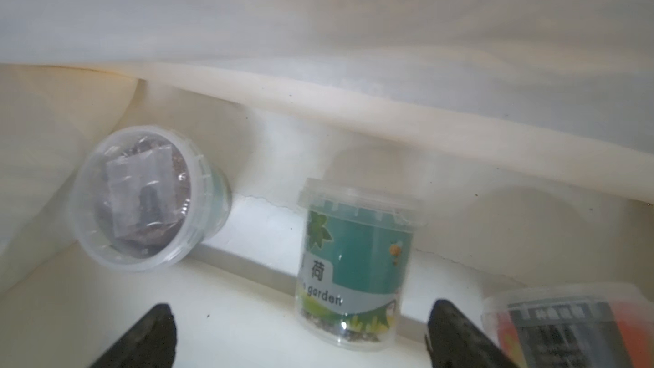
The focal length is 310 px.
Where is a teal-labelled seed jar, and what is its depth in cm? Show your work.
Position in the image: (362, 224)
Endpoints: (301, 257), (405, 277)
Apparent size = √((405 − 301)² + (277 − 257)²) = 106 px
True size ≈ 5.4 cm
Depth = focal length × true size ÷ apparent size = 310 × 5.4 ÷ 106 = 15.8 cm
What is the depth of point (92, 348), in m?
0.191
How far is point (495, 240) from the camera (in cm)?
19.4
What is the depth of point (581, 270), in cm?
18.4
